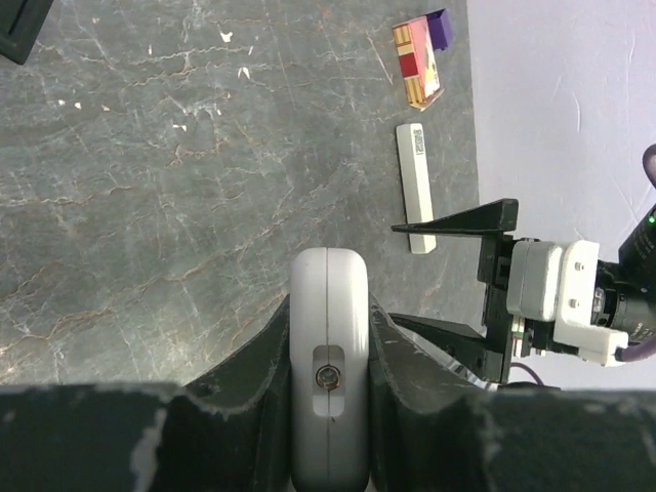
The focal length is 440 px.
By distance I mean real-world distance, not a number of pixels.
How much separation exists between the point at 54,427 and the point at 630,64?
0.875 m

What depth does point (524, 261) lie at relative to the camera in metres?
0.245

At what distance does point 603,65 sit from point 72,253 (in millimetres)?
810

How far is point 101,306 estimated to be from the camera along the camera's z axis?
21.7 centimetres

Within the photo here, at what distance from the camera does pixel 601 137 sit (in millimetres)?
716

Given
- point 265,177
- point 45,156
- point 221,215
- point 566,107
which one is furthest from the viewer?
point 566,107

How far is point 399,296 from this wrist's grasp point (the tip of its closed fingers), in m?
0.361

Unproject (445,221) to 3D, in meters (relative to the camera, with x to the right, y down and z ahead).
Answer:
(0.090, -0.019, 0.339)

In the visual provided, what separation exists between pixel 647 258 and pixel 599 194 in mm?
527

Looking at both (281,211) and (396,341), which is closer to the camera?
(396,341)

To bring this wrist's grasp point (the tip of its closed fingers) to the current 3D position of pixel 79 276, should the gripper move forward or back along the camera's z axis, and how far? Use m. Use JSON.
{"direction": "forward", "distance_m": 0.059}

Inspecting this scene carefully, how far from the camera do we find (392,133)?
49.4cm

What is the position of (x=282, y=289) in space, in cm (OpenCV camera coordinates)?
(-3.4, 3.2, 32.9)

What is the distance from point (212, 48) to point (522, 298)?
0.240 m

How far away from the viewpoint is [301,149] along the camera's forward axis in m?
0.353

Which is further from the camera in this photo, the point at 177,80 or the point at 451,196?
the point at 451,196

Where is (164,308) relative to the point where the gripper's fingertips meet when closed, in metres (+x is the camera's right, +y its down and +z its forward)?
(-0.091, 0.015, 0.097)

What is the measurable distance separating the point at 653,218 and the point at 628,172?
53.3 cm

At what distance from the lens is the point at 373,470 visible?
0.090 meters

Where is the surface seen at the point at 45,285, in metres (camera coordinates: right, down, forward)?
(-0.124, 0.017, 0.195)

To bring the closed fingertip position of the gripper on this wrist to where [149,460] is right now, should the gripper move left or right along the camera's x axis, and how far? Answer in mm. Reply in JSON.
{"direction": "left", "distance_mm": 16}

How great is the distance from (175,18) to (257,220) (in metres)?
0.132

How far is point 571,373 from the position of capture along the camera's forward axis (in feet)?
2.578

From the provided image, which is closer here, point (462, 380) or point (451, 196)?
point (462, 380)

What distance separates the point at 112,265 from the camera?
0.725 feet

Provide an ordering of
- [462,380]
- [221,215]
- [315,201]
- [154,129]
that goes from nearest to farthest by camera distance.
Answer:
[462,380]
[154,129]
[221,215]
[315,201]

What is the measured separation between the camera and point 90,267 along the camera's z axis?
0.212m
